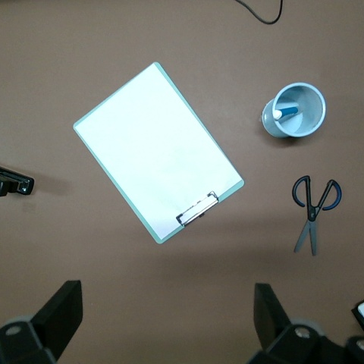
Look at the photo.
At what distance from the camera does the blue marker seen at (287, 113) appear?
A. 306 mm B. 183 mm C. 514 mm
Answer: C.
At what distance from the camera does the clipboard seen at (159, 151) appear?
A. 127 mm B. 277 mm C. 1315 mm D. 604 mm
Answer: D.
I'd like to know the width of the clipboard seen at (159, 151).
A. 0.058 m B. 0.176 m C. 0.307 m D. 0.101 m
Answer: C.
